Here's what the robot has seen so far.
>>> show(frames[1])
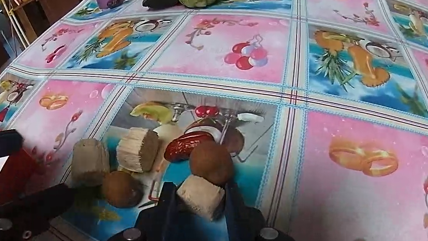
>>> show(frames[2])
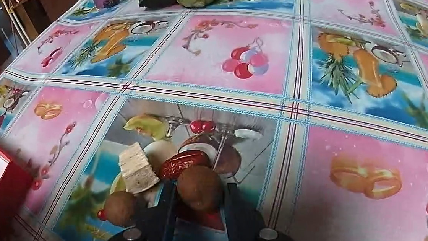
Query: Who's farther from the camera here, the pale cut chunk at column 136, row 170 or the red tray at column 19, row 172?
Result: The red tray.
